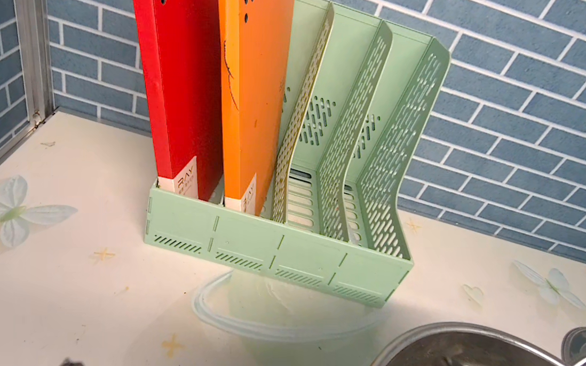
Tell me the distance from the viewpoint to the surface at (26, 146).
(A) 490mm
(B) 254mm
A

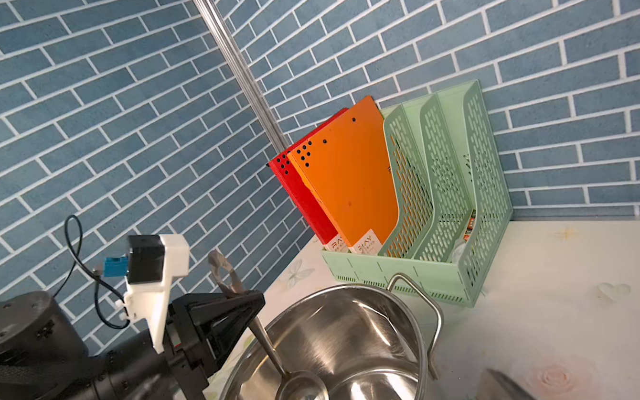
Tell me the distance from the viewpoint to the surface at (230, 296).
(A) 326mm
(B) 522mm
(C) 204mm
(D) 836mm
A

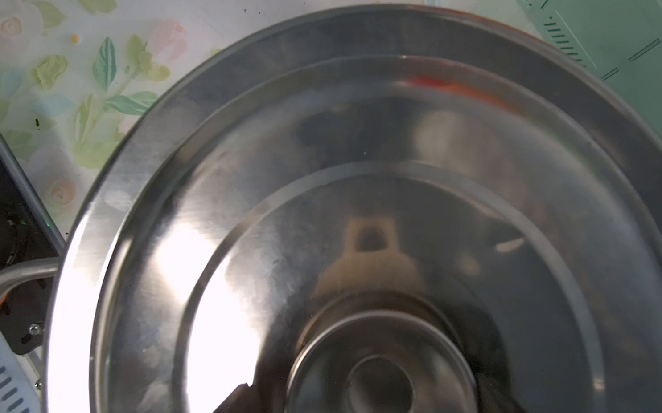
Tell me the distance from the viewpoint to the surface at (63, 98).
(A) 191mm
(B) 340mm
B

